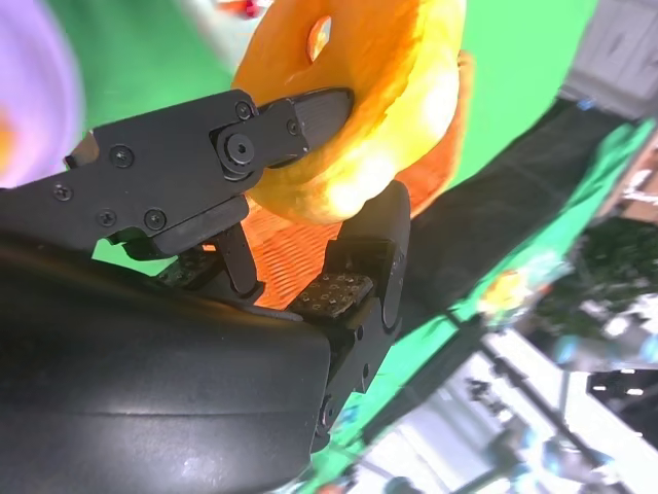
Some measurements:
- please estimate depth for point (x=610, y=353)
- ~110.8 cm
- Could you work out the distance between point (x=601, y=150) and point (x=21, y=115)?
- ~118.6 cm
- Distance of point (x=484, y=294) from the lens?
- ~97.8 cm
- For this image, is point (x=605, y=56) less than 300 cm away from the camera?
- yes
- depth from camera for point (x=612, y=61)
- ~180.8 cm
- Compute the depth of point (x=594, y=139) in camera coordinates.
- ~105.1 cm
